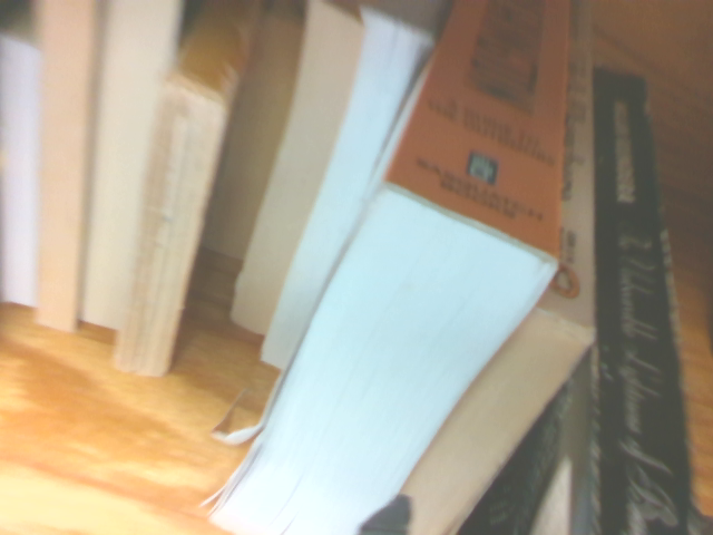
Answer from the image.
[INFO] point (x=510, y=191) camera depth (mm): 123
[INFO] depth reading for point (x=197, y=80) (mm): 154
[INFO] lens-to-point (x=475, y=375) distance (mm): 135
[INFO] 3D distance between point (x=510, y=191) and point (x=56, y=234) (mm): 141
[INFO] point (x=216, y=469) or point (x=691, y=119) farther away: point (x=691, y=119)
[INFO] distance camera to point (x=56, y=234) (mm): 202
[INFO] sensor-to-point (x=154, y=35) distance (mm): 158
